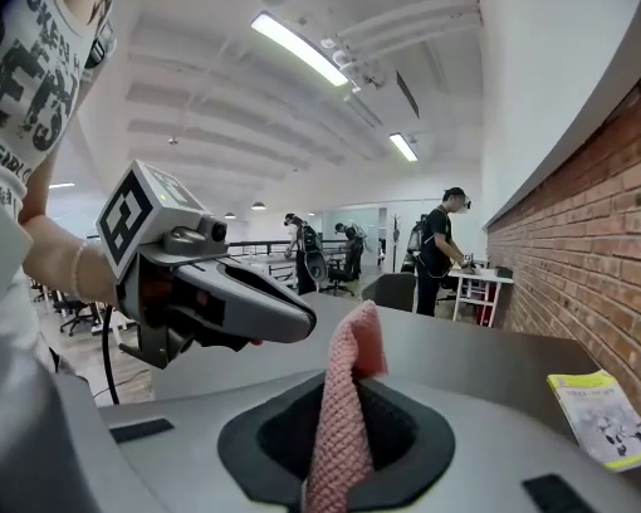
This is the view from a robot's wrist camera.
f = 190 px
Find out if the cloth is farther than 3 cm from the camera
True or false? true
What's the z-distance of the point at x=268, y=130 from the camera? I'd say 384 cm.
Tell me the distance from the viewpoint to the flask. I don't see any flask in this image.
